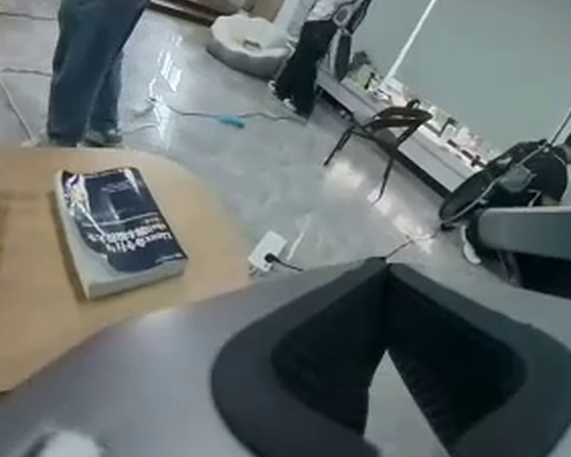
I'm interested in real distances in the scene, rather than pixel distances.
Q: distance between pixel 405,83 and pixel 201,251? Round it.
approx. 2.9 meters
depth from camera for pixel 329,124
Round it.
approx. 2.9 meters
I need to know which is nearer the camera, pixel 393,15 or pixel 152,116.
pixel 152,116
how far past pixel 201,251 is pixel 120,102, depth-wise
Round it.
approx. 1.0 meters
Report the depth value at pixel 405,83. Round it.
approx. 2.7 meters
